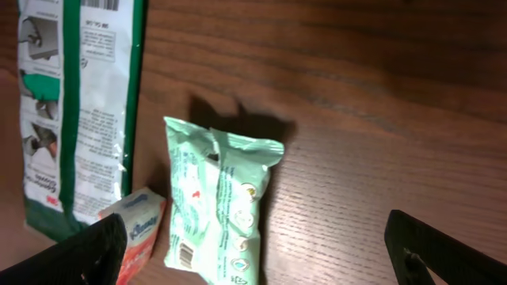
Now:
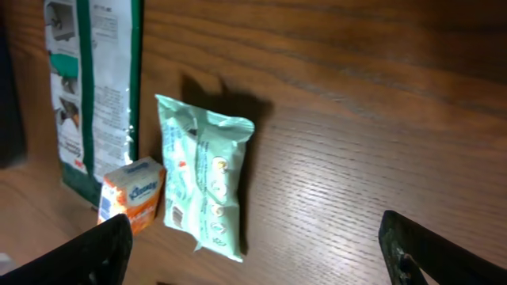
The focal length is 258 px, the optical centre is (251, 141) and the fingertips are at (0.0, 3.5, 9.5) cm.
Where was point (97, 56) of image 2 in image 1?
[85, 76]
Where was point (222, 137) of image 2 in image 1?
[249, 161]
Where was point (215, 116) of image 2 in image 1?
[237, 139]
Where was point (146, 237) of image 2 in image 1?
[137, 283]
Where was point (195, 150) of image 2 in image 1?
[217, 177]
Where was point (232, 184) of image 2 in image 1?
[257, 213]
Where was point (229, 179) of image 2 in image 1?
[256, 207]
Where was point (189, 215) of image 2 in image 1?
[202, 252]
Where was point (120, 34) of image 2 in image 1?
[117, 52]
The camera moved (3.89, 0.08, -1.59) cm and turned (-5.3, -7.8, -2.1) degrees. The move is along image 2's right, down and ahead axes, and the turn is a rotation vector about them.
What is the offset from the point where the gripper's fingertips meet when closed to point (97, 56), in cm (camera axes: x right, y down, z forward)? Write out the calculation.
In image 1: (85, 76)
Lens distortion: small
Corrected for the turn = (85, 76) rotated by (5.3, 7.8, 2.1) degrees = (130, 51)
Parallax in x = 130 − 97 = 33 px
Pixels from centre = 130 − 251 = -121 px
Depth = (focal length × move right − pixels from centre × move ahead) ÷ parallax = (258 × 3.89 − (-121) × (-1.59)) ÷ 33 = (1003.62 − 192.39) ÷ 33 = 811.23 ÷ 33 = 24.6 cm
Right of the camera ≈ -14.9 cm
Down from the camera ≈ -8.2 cm
From the fingertips = (right, down, depth) − fingertips = (-14.9, -8.2, 24.6) − (0.0, 3.5, 9.5) = (-14.9, -11.7, 15.1) cm
Would the fingertips close on that exact spot? no
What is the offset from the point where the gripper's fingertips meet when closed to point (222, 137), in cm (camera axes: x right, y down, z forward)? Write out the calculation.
In image 1: (249, 161)
Lens distortion: small
Corrected for the turn = (249, 161) rotated by (5.3, 7.8, 2.1) degrees = (284, 138)
Parallax in x = 284 − 222 = 62 px
Pixels from centre = 284 − 251 = 33 px
Depth = (focal length × move right − pixels from centre × move ahead) ÷ parallax = (258 × 3.89 − 33 × (-1.59)) ÷ 62 = (1003.62 − (-52.47)) ÷ 62 = 1056.09 ÷ 62 = 17.0 cm
Right of the camera = (x − centre x) × depth ÷ focal length = (222 − 251) × 17.0 ÷ 258 = -1.9 cm
Down from the camera = (y − centre y) × depth ÷ focal length = (137 − 141) × 17.0 ÷ 258 = -0.3 cm
From the fingertips = (right, down, depth) − fingertips = (-1.9, -0.3, 17.0) − (0.0, 3.5, 9.5) = (-1.9, -3.8, 7.5) cm
Would the fingertips close on that exact spot? no
